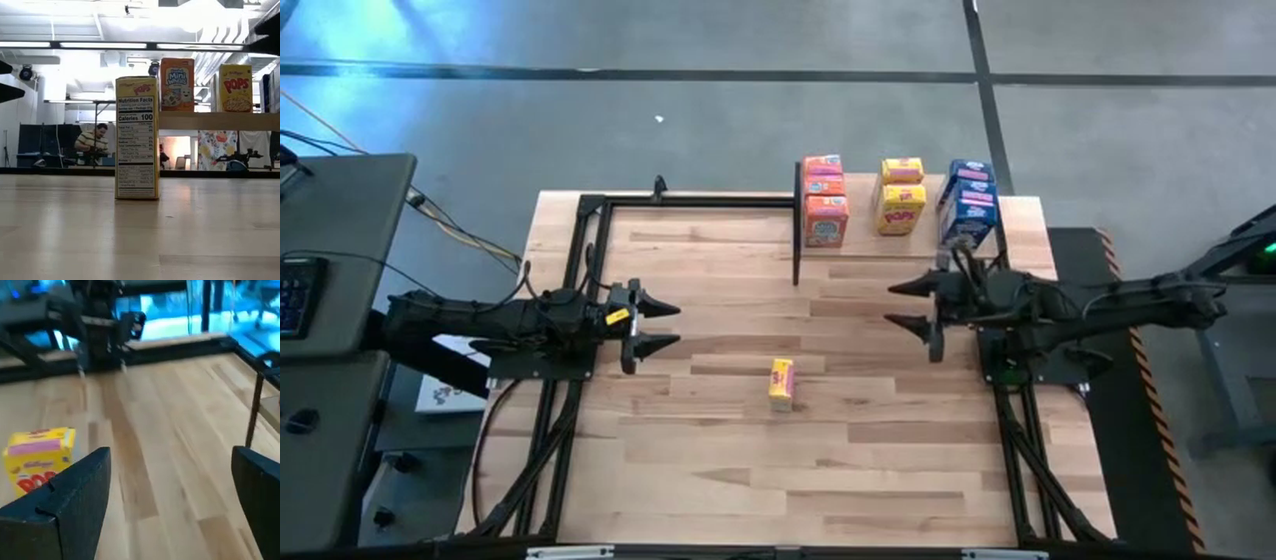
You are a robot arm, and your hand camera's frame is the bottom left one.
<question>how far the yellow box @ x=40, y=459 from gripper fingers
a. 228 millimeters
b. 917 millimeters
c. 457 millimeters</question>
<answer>a</answer>
